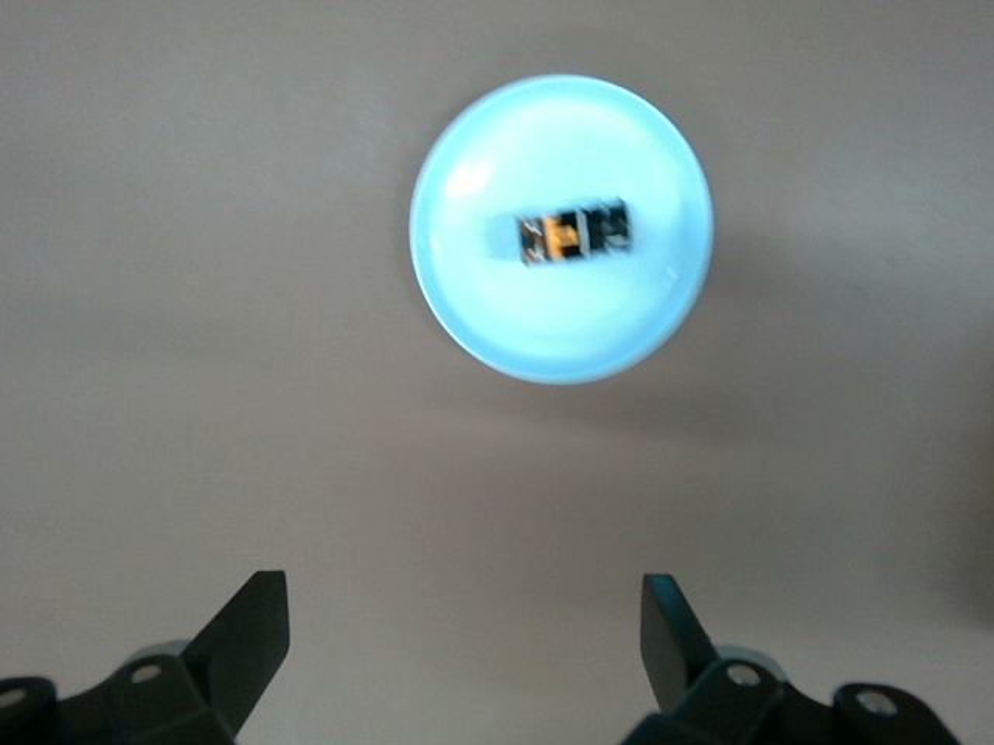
the blue plate near (553, 143) distance along gripper axis: 225 millimeters
jaw alignment to the blue plate near (553, 143): right 42 millimeters; up 189 millimeters
